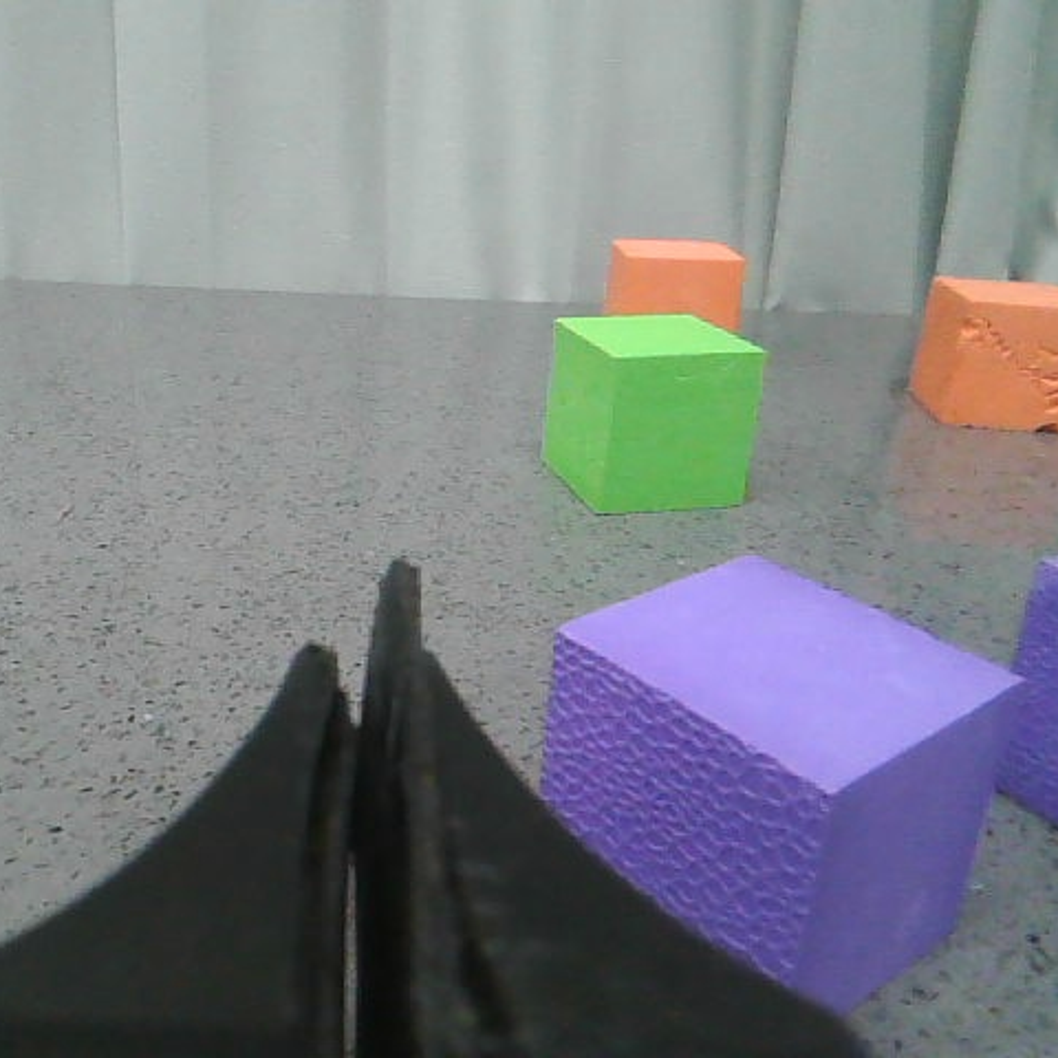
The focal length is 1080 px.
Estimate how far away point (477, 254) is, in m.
0.75
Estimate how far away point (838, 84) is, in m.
0.68
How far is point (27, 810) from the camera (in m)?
0.24
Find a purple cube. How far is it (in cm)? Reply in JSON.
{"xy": [768, 750], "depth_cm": 17.3}
